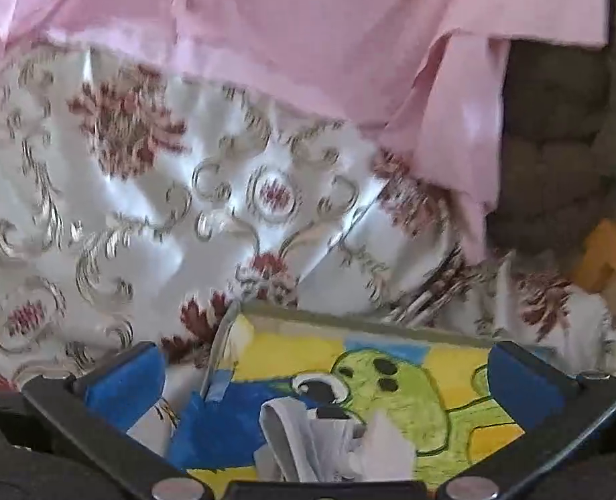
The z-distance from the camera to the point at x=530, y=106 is 26.9 inches.
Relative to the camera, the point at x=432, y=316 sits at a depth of 23.2 inches.
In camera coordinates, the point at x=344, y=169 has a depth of 23.7 inches.
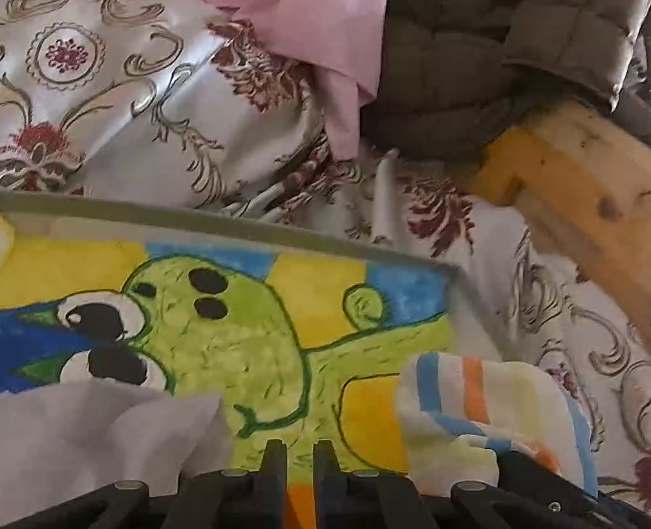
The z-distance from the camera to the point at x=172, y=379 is 9.2 inches.
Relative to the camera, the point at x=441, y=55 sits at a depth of 20.5 inches.
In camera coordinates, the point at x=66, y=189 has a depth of 11.4 inches.
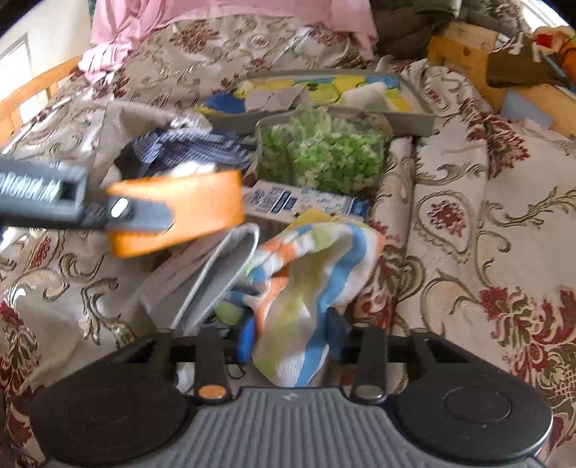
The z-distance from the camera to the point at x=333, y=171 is 10.3 inches.
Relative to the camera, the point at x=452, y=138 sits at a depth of 11.8 inches.
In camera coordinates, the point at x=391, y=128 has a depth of 11.5 inches.
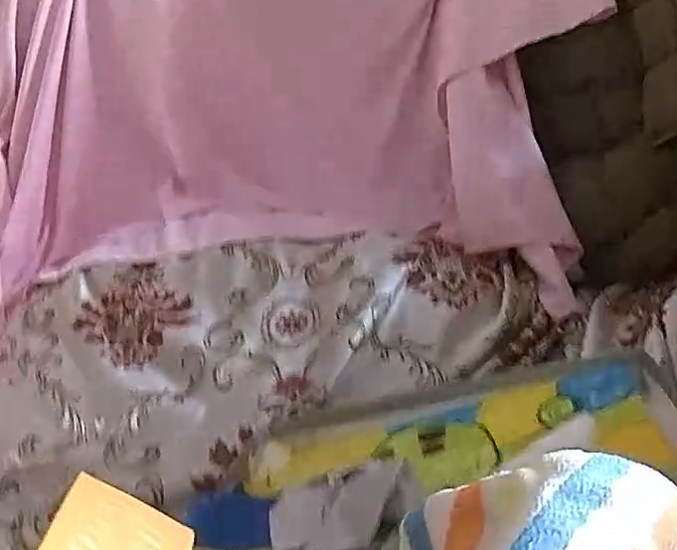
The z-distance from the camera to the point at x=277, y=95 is 45.5 inches.
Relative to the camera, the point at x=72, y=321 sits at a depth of 33.5 inches.
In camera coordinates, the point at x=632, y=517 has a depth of 4.8 inches.
